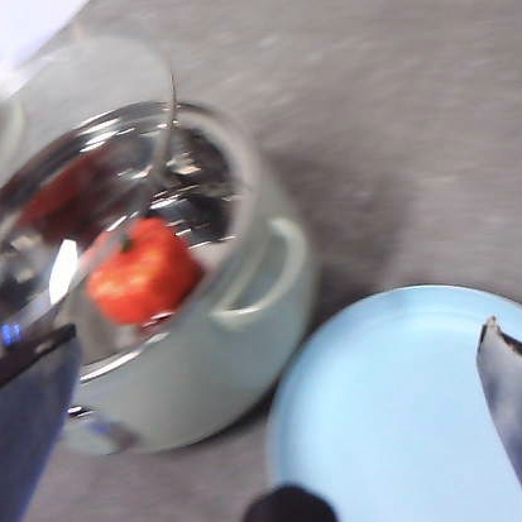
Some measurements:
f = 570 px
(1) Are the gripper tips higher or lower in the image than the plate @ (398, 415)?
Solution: higher
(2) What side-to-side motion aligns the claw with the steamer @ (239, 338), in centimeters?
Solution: left 2.5 cm
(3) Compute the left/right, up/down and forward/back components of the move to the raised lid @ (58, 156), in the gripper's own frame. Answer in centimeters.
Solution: left 17.1 cm / down 3.4 cm / forward 31.6 cm
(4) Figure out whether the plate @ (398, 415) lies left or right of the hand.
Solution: right
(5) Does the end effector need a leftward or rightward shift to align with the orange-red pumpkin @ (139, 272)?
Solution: left
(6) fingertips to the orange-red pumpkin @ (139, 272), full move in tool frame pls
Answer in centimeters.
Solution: left 9.5 cm / down 9.2 cm / forward 23.0 cm
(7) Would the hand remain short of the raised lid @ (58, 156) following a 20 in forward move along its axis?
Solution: no
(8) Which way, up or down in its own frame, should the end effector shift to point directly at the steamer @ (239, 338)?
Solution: down
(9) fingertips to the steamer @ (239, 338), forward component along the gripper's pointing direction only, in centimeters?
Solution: 17.8 cm
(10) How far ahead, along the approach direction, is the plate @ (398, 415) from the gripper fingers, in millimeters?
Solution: 185 mm
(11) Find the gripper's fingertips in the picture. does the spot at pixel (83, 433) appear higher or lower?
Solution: lower
